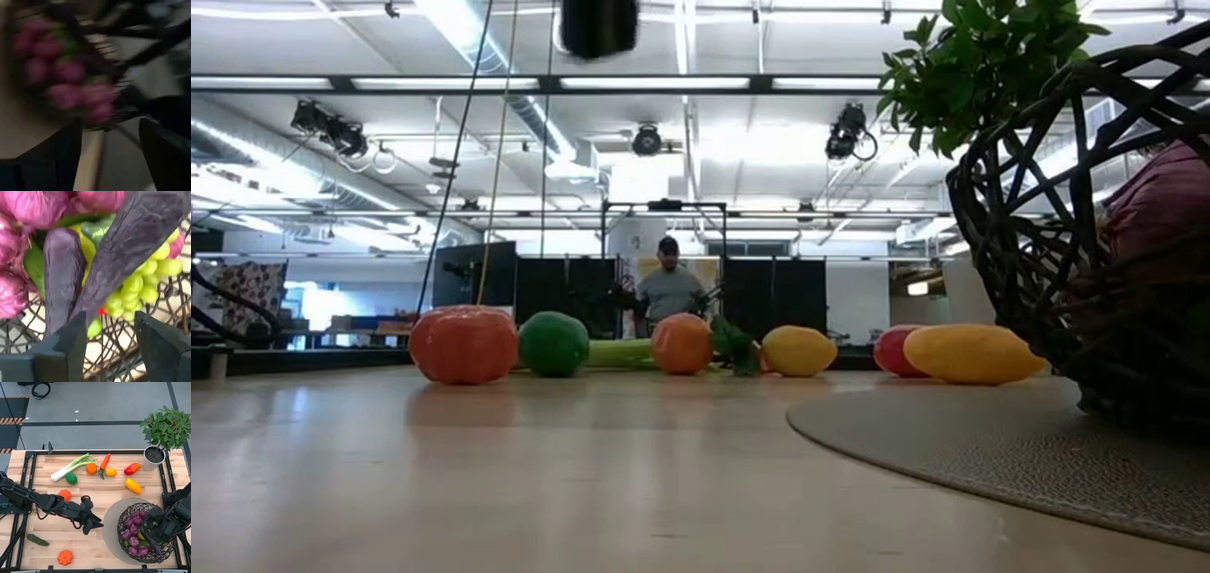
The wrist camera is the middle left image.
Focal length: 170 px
the longer eggplant at 134,239 left/right of gripper: right
jaw tips to the longer eggplant at 134,239 forward along the gripper's pointing direction: 0.3 in
up-down alignment to the longer eggplant at 134,239, tool frame: 1.9 in up
